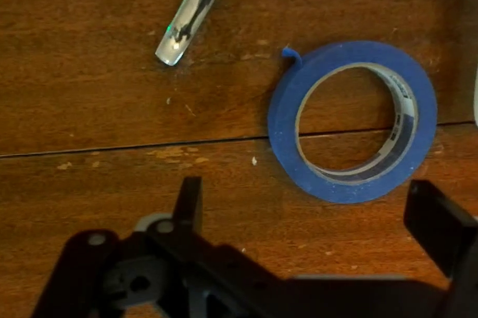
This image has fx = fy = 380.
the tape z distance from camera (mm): 259
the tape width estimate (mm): 111
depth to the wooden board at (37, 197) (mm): 268
